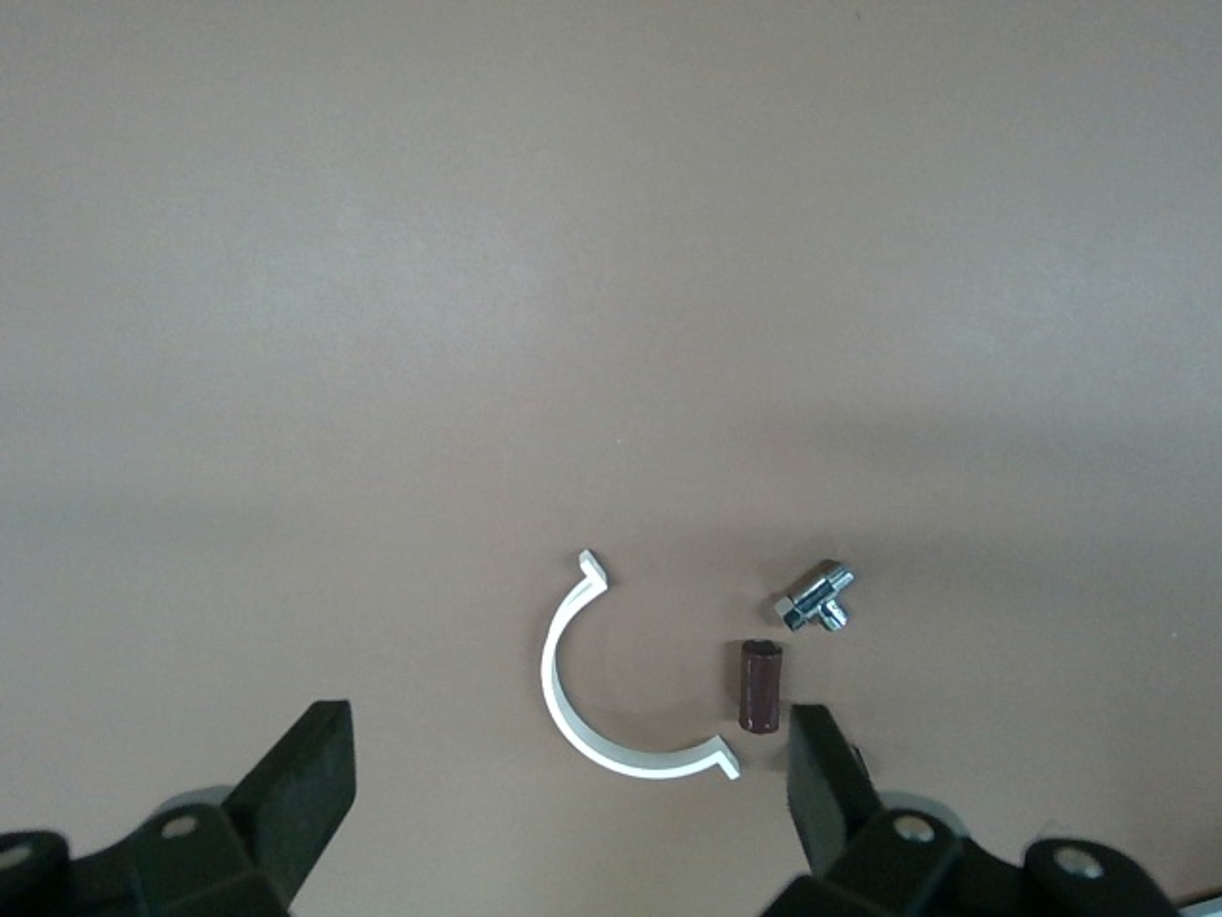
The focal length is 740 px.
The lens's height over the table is 52 cm.
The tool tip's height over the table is 37 cm.
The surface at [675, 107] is 0 cm above the table.
